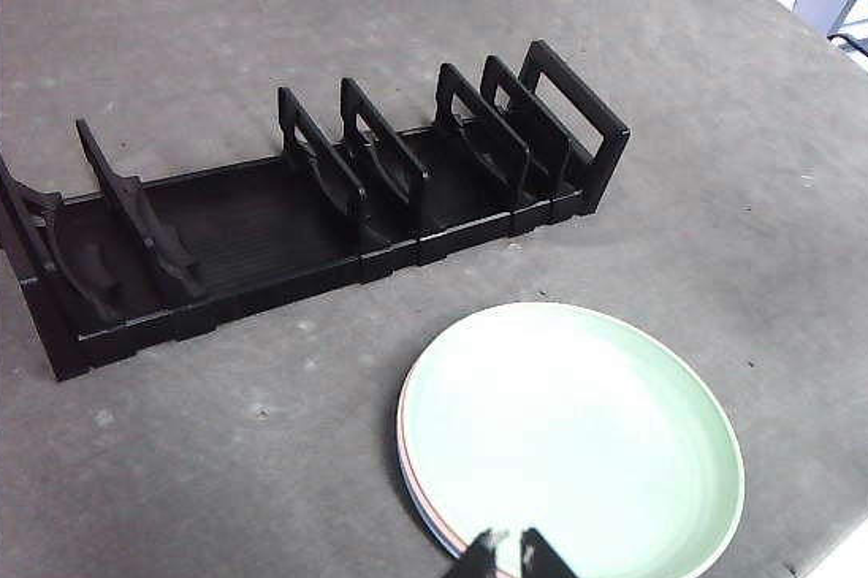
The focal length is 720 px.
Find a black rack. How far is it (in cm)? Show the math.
Pixel: (125, 268)
Opposite edges: (281, 89), (343, 286)
Size in pixels = sqrt((343 - 281)**2 + (286 - 89)**2) = 207 px
Physical size ~ 13.2 cm
Distance from the camera = focal length * physical size / size in pixels = 720 * 13.2 / 207 = 45.9 cm
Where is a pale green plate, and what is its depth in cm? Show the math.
Pixel: (552, 418)
Opposite edges: (397, 425), (742, 480)
Size in pixels = sqrt((742 - 397)**2 + (480 - 425)**2) = 349 px
Physical size ~ 21.3 cm
Distance from the camera = focal length * physical size / size in pixels = 720 * 21.3 / 349 = 43.9 cm
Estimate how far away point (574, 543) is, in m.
0.409
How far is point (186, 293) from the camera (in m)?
0.414
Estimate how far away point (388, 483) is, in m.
0.408
